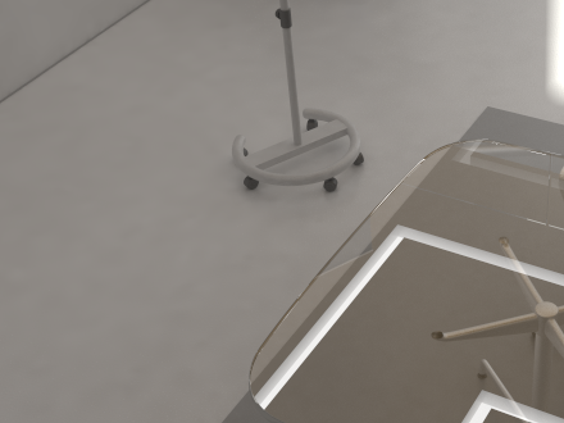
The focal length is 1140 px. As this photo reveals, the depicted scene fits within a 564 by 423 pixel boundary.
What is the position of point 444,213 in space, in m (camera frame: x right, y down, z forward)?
(0.48, 0.01, 3.32)

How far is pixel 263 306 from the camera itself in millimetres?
4157

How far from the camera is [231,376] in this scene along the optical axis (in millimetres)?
3894

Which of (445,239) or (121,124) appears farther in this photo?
(121,124)

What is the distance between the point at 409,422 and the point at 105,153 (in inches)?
106

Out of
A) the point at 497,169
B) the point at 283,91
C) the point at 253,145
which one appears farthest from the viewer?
the point at 283,91

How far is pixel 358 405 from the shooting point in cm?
276

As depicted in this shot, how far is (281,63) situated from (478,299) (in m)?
2.76

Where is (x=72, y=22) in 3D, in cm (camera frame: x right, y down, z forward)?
(-104, -94, 576)

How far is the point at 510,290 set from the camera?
3.03 meters

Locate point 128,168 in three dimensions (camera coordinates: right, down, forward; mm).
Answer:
(-653, -185, 4946)

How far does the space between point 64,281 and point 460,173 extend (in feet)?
5.52

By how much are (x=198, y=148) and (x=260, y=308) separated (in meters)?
1.11

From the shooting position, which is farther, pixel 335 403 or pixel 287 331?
pixel 287 331

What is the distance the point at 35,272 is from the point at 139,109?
1164 mm

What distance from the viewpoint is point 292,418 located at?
9.00 feet

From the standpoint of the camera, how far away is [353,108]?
5171 millimetres

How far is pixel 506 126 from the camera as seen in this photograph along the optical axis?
4939 millimetres

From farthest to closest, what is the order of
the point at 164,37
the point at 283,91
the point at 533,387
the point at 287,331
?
the point at 164,37 → the point at 283,91 → the point at 287,331 → the point at 533,387

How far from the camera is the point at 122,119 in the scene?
526 centimetres

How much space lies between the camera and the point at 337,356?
2.89 meters

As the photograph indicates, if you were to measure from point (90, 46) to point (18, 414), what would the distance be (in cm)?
250

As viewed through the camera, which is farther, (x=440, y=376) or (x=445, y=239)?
(x=445, y=239)
